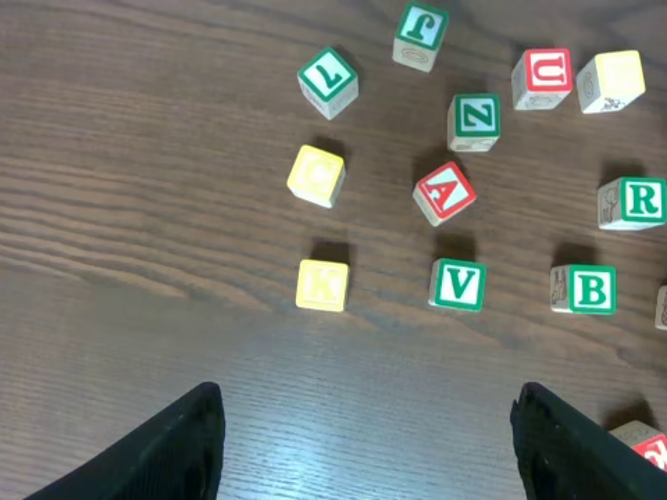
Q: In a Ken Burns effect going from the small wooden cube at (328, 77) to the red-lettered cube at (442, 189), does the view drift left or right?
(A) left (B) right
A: (B) right
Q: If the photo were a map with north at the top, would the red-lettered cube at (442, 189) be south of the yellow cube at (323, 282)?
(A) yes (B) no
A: (B) no
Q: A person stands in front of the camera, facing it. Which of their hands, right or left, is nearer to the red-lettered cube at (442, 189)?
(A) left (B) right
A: (A) left
